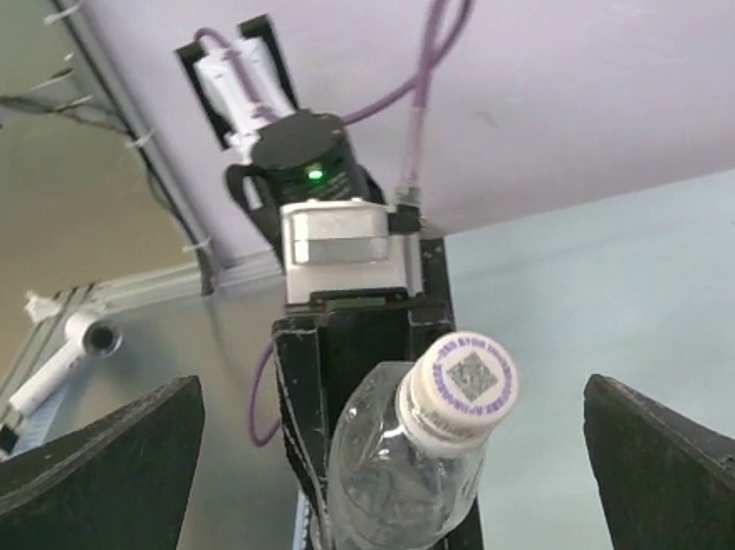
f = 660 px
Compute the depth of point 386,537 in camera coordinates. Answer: ~24 cm
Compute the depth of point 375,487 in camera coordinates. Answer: ~23 cm
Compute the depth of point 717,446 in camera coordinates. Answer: ~10 cm
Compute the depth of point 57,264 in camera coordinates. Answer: ~103 cm
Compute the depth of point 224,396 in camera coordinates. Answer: ~75 cm
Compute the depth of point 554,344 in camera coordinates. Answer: ~65 cm
